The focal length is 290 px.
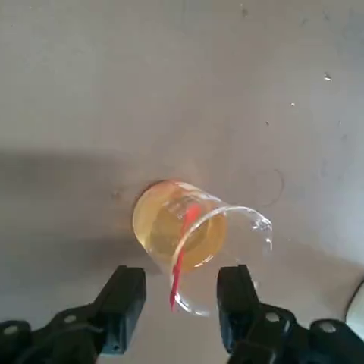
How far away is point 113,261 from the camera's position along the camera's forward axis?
0.856 ft

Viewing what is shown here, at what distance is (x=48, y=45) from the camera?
0.204 metres

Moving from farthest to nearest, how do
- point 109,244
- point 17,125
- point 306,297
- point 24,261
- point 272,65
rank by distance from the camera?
point 306,297 → point 272,65 → point 109,244 → point 24,261 → point 17,125

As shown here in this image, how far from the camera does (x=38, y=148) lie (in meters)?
0.217

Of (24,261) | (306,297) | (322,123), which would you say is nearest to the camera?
(24,261)

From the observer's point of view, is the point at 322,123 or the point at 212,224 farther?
the point at 322,123

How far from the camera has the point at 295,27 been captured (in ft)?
0.922

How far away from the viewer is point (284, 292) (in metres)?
0.369

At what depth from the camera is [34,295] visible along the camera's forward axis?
0.240 meters

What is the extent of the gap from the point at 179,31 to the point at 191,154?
0.101 m

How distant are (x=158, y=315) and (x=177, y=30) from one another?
26.3cm

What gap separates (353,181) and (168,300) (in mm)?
281

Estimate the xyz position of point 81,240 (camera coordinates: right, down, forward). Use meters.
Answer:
(-0.082, 0.048, 0.245)

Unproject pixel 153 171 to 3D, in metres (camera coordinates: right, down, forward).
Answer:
(-0.024, -0.009, 0.257)

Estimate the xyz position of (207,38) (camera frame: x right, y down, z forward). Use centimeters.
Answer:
(2.2, -12.1, 24.8)

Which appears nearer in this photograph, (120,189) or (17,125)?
(17,125)

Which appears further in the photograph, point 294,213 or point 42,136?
point 294,213

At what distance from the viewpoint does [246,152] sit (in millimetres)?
292

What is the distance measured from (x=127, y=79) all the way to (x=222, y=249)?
155mm

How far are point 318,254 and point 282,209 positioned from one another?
0.106 meters

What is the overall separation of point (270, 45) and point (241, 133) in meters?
0.087

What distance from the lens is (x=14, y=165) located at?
21.3 centimetres

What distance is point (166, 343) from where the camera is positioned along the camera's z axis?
0.308 meters
